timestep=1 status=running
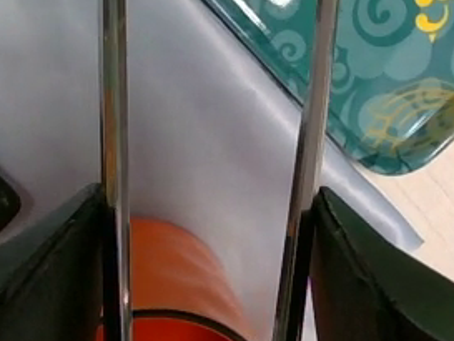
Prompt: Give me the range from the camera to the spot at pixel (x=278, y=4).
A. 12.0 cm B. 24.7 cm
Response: B.

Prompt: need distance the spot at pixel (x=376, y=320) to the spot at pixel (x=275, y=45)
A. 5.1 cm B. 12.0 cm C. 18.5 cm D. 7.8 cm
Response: C.

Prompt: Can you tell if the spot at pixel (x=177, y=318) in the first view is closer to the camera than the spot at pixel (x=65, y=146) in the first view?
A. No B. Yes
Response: B.

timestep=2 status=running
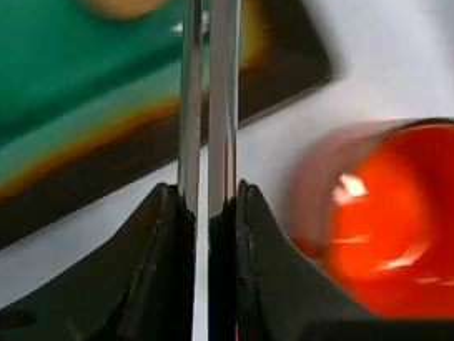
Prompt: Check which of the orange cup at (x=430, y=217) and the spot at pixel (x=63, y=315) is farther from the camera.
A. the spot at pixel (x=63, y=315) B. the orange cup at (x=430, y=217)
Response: B.

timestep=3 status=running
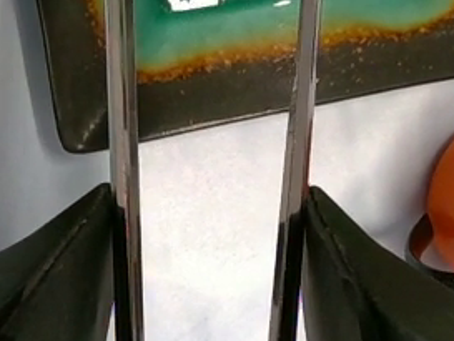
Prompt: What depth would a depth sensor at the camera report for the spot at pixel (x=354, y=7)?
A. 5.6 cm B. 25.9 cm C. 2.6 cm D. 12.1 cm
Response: B.

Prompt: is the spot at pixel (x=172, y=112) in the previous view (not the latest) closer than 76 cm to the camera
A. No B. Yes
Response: B.

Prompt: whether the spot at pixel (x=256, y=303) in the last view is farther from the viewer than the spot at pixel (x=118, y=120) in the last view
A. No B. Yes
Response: B.

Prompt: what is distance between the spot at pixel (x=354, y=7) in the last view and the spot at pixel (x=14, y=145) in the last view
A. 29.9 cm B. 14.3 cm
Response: B.

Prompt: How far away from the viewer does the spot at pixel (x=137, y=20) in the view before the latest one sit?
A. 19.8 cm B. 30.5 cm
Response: B.

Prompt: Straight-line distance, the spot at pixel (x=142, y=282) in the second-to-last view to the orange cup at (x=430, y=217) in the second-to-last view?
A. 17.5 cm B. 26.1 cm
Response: B.

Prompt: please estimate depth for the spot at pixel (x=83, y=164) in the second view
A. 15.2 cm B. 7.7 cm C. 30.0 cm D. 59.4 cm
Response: C.

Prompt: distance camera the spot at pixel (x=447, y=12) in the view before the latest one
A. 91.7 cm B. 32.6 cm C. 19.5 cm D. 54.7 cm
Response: B.

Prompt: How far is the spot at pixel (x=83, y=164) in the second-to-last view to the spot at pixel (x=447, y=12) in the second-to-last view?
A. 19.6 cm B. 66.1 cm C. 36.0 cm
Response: A.

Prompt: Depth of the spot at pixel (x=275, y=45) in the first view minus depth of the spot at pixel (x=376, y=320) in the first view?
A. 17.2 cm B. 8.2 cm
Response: A.

